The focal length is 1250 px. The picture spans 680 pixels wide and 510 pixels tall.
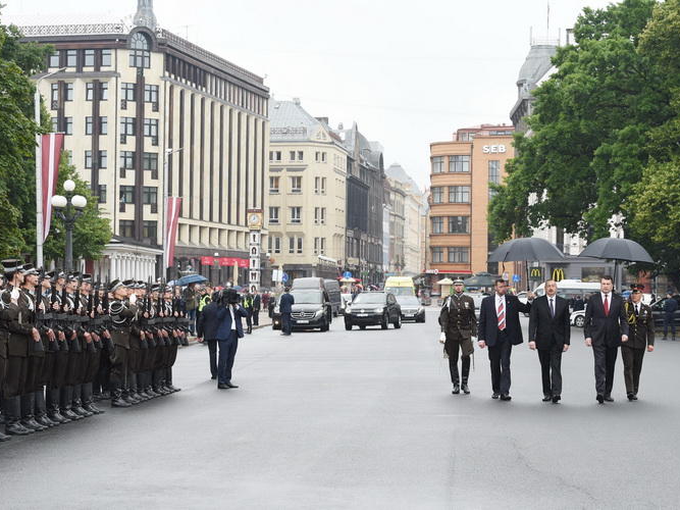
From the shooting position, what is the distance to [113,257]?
7485 cm

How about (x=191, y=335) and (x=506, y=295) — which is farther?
(x=191, y=335)

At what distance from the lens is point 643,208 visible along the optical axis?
46.3 meters

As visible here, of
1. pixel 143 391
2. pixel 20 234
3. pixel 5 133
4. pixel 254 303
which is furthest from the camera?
pixel 254 303

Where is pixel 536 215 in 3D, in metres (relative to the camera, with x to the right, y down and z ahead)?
(8.93, -1.78, 56.88)

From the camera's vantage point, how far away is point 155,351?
19.3 metres

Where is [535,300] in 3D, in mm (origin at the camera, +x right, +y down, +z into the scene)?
(3024, 701, 19350)

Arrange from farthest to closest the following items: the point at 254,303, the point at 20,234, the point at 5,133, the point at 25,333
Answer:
the point at 254,303 > the point at 20,234 > the point at 5,133 > the point at 25,333

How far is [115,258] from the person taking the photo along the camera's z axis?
75159 millimetres

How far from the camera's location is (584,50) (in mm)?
54059

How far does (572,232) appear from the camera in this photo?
186 feet

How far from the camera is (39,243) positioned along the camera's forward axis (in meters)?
32.4

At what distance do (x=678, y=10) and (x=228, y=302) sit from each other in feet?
102

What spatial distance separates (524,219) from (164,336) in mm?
40103

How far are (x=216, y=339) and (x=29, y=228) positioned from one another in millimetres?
31969

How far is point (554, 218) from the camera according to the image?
56.2m

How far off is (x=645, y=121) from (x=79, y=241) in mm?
29087

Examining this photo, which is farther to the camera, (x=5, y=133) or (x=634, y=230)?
(x=634, y=230)

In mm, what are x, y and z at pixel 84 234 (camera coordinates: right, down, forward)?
(-13003, -1062, 63260)

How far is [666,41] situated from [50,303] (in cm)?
3789

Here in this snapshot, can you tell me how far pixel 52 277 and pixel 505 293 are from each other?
24.8 feet

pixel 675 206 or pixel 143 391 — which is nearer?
pixel 143 391

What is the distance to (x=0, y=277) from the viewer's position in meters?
13.8
